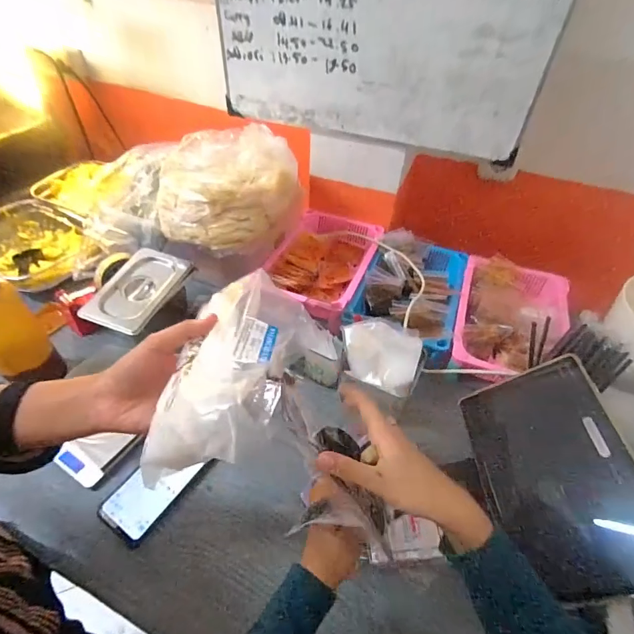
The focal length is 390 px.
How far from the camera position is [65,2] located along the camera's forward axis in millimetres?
999

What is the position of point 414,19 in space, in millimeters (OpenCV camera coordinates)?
(156, -478, 625)

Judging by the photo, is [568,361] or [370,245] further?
[370,245]

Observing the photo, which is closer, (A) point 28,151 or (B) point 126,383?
(B) point 126,383

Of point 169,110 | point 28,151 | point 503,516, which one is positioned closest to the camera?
point 503,516

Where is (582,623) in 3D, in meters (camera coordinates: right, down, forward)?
(0.255, 0.295, 0.375)

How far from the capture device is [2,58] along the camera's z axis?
96.4 centimetres

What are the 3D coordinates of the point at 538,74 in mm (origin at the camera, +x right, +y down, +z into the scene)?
(343, -376, 604)

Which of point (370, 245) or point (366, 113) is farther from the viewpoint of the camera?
point (370, 245)

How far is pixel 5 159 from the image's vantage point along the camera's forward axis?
3.318ft

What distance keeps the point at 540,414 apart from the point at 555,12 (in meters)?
0.56

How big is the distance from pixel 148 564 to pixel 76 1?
4.272 feet

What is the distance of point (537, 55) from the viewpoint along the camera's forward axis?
590 mm

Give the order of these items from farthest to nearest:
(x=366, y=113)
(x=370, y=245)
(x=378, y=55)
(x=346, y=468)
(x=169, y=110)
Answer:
(x=169, y=110), (x=370, y=245), (x=366, y=113), (x=378, y=55), (x=346, y=468)

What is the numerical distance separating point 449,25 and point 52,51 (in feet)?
3.38

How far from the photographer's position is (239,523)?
506mm

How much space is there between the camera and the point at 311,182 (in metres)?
0.92

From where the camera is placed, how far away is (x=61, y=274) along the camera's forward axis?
2.581 feet

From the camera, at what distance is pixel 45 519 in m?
0.51

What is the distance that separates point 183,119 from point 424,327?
107.3 cm

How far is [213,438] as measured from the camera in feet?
0.80

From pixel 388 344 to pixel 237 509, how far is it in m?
0.33

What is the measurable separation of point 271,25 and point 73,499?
0.83 meters
